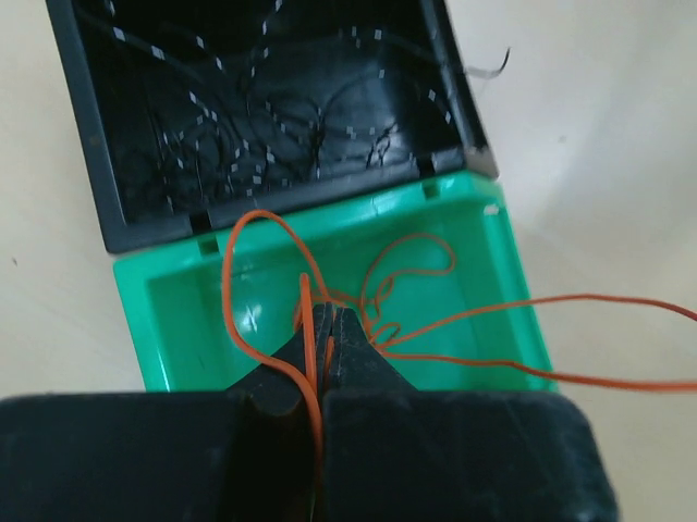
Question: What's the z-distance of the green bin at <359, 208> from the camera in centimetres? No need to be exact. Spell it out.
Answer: seventeen centimetres

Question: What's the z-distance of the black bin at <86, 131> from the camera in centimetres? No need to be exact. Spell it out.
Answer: sixteen centimetres

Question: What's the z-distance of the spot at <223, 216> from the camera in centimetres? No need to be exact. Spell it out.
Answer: sixteen centimetres

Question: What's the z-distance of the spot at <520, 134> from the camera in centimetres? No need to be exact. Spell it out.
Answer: twenty-six centimetres

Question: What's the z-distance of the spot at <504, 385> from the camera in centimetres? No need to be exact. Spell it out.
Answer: twenty-three centimetres

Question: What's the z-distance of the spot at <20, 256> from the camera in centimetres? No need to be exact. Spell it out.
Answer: twenty-two centimetres

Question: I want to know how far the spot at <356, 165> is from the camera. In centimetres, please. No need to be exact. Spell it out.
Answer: twenty-five centimetres

